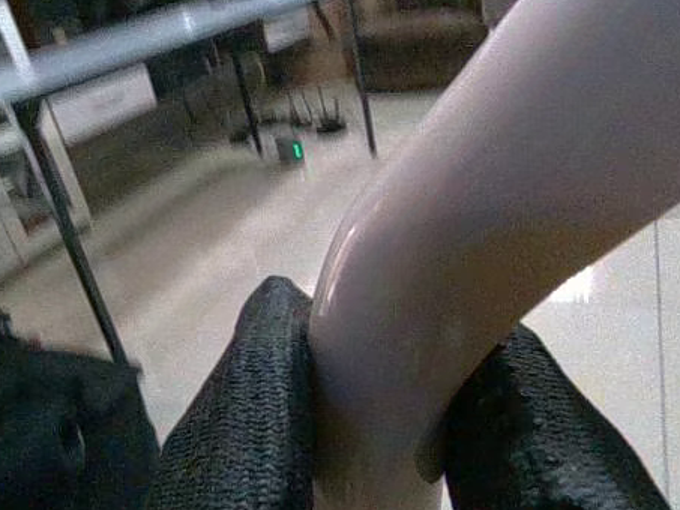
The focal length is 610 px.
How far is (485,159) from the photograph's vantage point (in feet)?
0.203

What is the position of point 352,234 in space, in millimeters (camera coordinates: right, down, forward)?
(1, -2, 72)

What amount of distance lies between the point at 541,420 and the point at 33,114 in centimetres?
118.2

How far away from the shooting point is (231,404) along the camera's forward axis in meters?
0.061

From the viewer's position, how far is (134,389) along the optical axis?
0.965 meters

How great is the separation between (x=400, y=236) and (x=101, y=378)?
0.990 metres

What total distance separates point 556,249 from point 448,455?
0.030 meters

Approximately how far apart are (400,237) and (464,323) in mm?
12

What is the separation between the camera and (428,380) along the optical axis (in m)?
0.070

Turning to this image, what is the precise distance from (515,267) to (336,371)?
0.024 m

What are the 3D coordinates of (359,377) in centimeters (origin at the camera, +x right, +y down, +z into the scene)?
(0.2, 1.4, 7.1)

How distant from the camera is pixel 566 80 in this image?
5.9cm

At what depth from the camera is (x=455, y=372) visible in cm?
7.0

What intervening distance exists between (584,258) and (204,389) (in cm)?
5.2

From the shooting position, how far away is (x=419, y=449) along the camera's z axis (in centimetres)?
7.9

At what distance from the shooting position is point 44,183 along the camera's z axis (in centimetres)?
107.8

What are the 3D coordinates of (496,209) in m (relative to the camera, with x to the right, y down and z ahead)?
(0.015, -0.005, 0.061)

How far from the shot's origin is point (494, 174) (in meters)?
0.061
